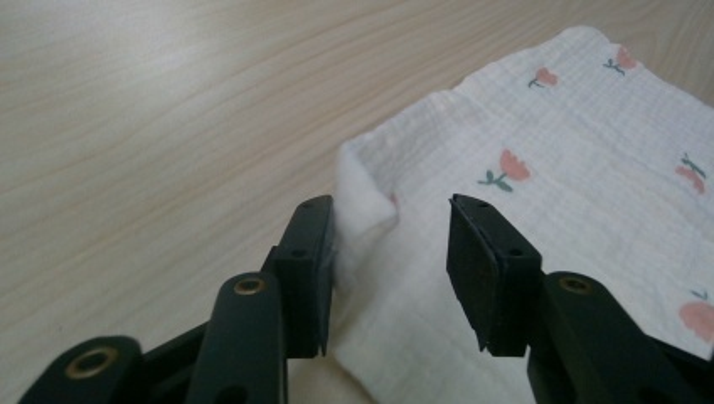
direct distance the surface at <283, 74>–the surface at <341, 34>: 4.9 centimeters
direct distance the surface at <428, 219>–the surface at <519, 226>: 4.4 centimeters
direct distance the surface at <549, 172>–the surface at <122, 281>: 19.1 centimeters
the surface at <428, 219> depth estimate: 15.5 centimeters
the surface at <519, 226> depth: 16.3 centimeters
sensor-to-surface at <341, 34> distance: 21.0 centimeters
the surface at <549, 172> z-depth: 18.4 centimeters
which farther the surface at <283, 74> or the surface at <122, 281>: the surface at <283, 74>
